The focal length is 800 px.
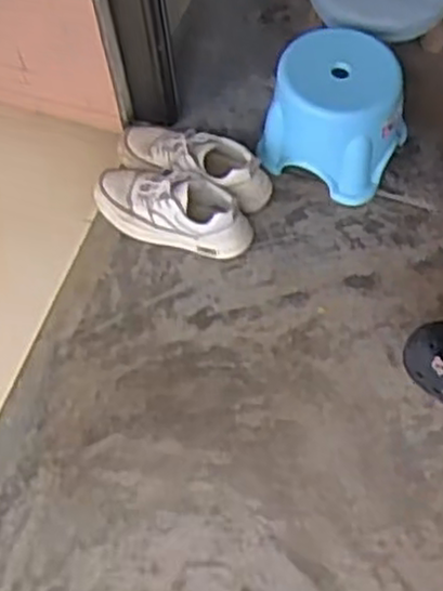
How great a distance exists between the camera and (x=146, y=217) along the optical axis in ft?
4.31

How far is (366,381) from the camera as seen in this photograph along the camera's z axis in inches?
47.48

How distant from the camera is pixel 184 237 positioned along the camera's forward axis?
1303mm

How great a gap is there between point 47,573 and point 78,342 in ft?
1.12

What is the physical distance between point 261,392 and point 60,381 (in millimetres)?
303

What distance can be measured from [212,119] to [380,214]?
0.35m

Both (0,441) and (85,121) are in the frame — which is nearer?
(0,441)

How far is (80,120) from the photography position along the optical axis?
1.45m

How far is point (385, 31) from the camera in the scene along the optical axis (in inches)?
53.07

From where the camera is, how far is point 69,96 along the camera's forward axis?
1411mm

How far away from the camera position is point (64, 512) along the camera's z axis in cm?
113.9

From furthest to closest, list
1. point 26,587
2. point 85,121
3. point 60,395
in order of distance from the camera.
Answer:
point 85,121
point 60,395
point 26,587

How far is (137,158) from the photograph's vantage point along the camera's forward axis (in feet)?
4.52

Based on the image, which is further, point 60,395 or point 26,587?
point 60,395

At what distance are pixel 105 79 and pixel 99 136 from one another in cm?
12.2

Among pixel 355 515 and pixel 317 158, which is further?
pixel 317 158

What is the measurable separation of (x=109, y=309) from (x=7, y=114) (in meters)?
0.43

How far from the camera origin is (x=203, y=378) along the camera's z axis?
122.7cm

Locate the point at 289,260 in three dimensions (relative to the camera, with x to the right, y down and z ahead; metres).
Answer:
(0.113, -0.057, 1.315)

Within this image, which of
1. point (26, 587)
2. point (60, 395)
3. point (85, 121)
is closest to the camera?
point (26, 587)

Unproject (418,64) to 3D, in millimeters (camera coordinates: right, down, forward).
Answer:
(370, -431, 1487)

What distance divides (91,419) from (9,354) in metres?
0.17

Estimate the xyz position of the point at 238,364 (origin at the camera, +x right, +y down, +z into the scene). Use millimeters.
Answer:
(28, 107, 1239)
